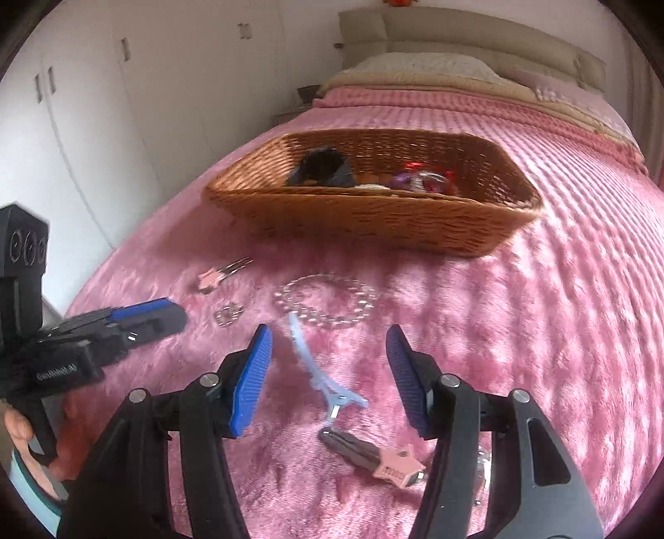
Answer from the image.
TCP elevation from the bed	2.3 cm
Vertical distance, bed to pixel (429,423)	5.6 cm
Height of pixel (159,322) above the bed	4.4 cm
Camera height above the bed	13.9 cm
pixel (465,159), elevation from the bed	3.3 cm
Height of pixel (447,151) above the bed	3.9 cm
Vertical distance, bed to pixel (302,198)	5.9 cm
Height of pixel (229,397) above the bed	6.5 cm
